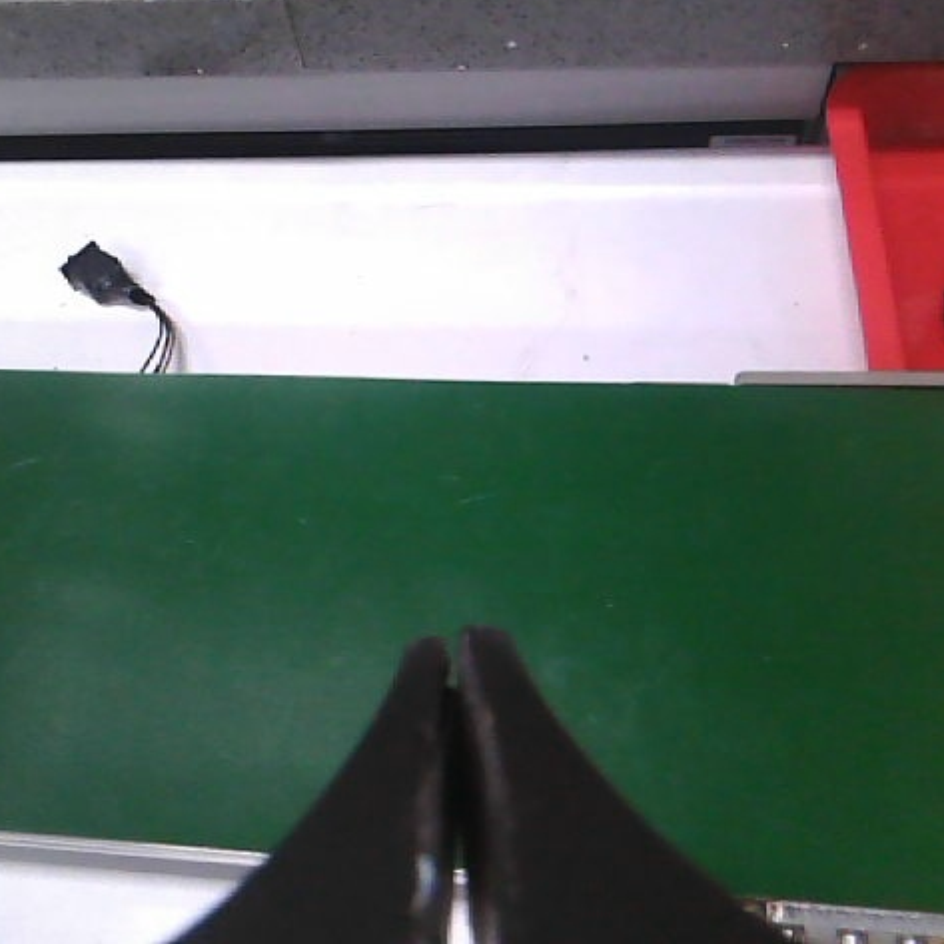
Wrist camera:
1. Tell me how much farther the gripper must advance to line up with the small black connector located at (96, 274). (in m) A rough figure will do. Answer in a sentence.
The axial distance from the jaws to the small black connector located at (96, 274) is 0.33 metres.
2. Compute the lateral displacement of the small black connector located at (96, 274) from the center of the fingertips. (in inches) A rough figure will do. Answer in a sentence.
Relative to the jaws, the side-to-side position of the small black connector located at (96, 274) is 6 inches left.
